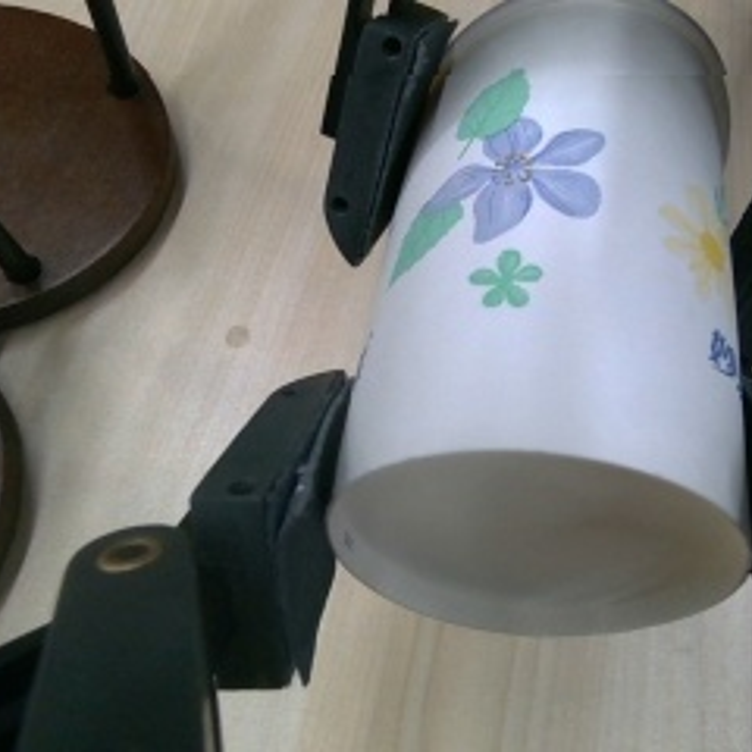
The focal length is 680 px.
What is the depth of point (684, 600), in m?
0.08
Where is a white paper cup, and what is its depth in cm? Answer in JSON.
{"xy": [537, 515], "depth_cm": 7.0}
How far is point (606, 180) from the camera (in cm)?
7.8
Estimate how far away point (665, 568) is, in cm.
7.6
